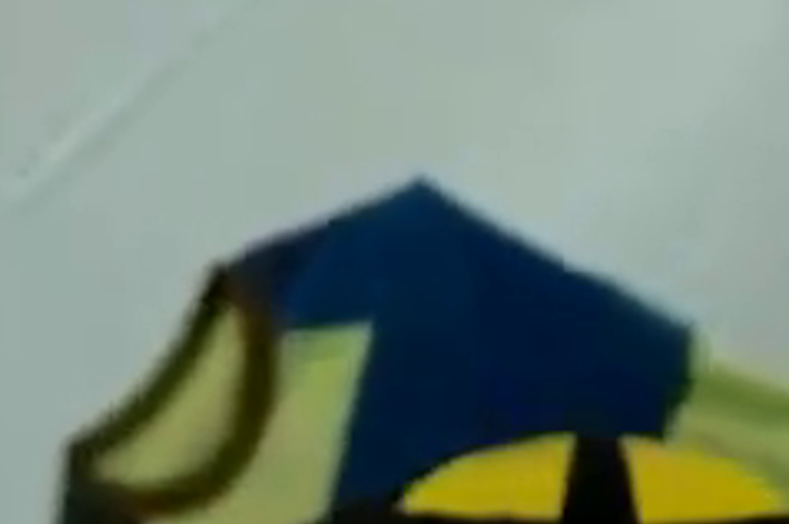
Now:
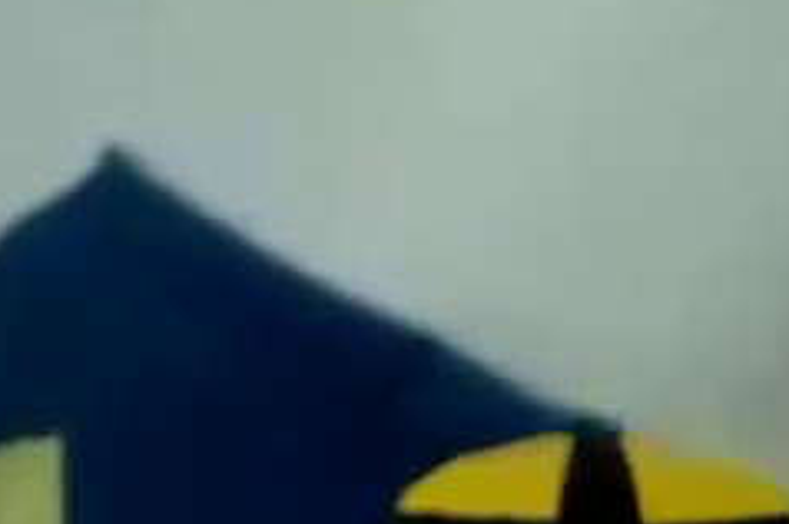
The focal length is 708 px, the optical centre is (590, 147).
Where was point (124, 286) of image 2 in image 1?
[428, 250]
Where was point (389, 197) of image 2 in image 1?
[583, 223]
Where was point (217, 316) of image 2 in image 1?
[486, 269]
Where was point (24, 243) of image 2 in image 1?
[354, 222]
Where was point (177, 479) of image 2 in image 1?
[452, 349]
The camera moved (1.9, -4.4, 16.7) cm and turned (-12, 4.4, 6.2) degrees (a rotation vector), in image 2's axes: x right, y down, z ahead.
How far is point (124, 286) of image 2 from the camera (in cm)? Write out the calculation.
Match in image 1: (428, 250)
Lens distortion: too large to triangulate
Depth by eye ~ 14.5 cm
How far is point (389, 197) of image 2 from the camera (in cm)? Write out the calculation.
Match in image 1: (583, 223)
Lens distortion: small
With the camera's turn undone = (583, 223) rotated by (12, -4.4, -6.2) degrees = (529, 78)
Parallax in x = 529 - 389 = 140 px
Pixels from centre = 529 - 590 = -61 px
Depth = (focal length * move right - pixels from centre * move ahead) / parallax = (708 * 1.9 - (-61) * 16.7) / 140 = (1345.2 - (-1018.7)) / 140 = 2363.9 / 140 = 16.9 cm
